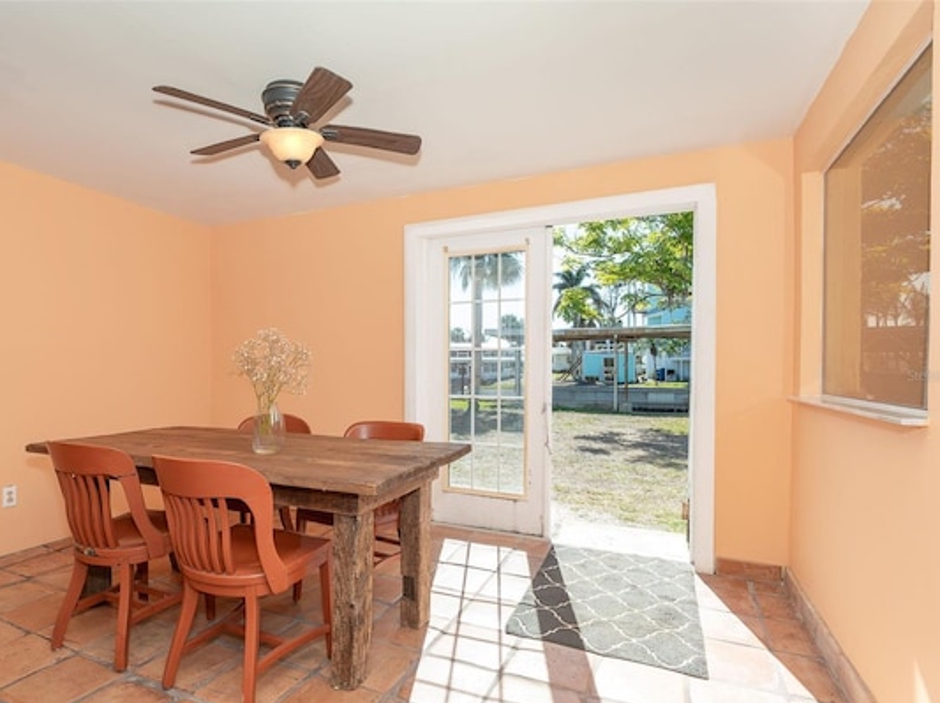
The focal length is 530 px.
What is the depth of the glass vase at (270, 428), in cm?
242.0
